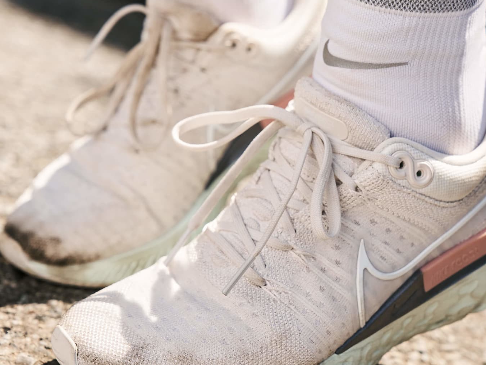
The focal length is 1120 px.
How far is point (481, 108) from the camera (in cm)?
57.8
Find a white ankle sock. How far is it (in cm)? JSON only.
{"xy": [410, 52], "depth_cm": 54.3}
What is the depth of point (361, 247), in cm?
56.2
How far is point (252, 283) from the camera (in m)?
0.56
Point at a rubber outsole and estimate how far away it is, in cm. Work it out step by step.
Pixel: (154, 246)
Edge pixels: (52, 282), (315, 49)
Apparent size = √((315 − 52)² + (282 − 49)²) = 351 px
Physical size ≈ 20.2 cm
Distance from the camera = focal length × physical size / apparent size = 1120 × 20.2 / 351 = 64.5 cm
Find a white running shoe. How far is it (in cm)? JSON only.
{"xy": [137, 143], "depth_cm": 66.4}
